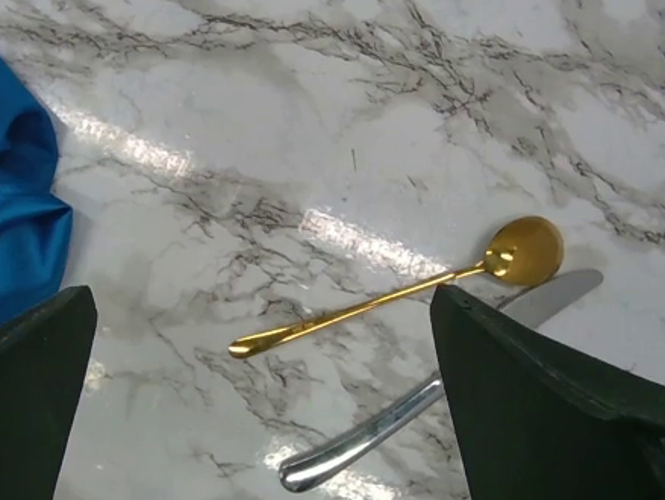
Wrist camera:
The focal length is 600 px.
the point at (47, 73) z distance from camera: 34.0 cm.
depth to the point at (420, 68): 36.7 cm.
camera range to the point at (571, 367): 9.5 cm.
depth excess of the point at (606, 56) over the point at (568, 388): 29.5 cm.
